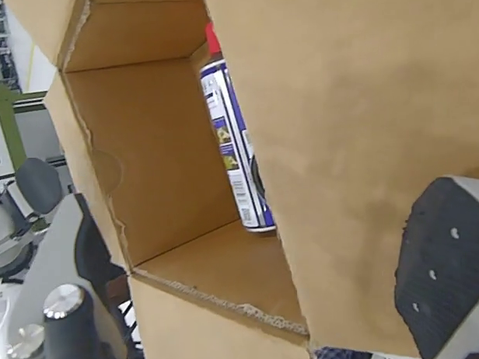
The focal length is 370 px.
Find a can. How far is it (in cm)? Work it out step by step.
Location: (234, 143)
Edge pixels: (209, 63), (261, 232)
Size in pixels = sqrt((261 - 209)^2 + (232 - 63)^2) = 177 px
Physical size: about 16.0 cm
Distance = focal length * physical size / size in pixels = 370 * 16.0 / 177 = 33.4 cm
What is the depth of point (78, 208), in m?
0.107
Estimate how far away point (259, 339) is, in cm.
20.1
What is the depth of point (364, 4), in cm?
11.5
